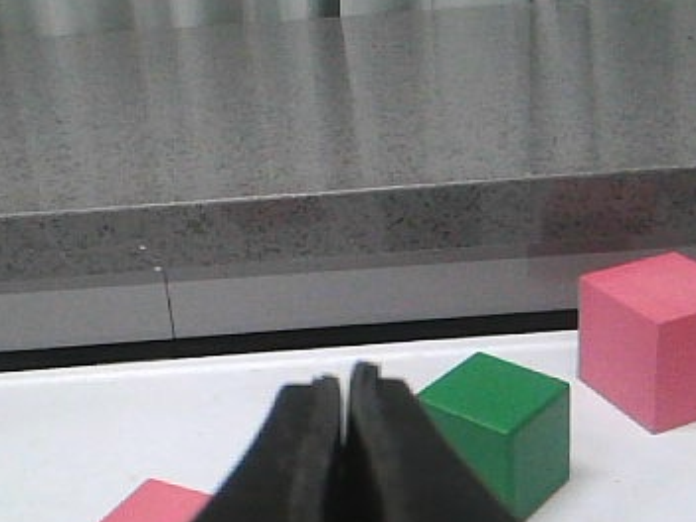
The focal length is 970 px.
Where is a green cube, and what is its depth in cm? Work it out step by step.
Pixel: (501, 412)
Endpoints: (463, 363), (565, 479)
Span in pixels = √((565 - 463)² + (479 - 363)²) = 154 px
Actual span ≈ 6.5 cm
Distance = focal length × actual span / span in pixels = 970 × 6.5 / 154 = 40.9 cm
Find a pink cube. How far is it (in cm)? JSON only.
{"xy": [667, 327], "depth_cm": 43.8}
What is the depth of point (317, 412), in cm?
11.2
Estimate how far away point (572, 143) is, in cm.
57.5
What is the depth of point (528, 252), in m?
0.541
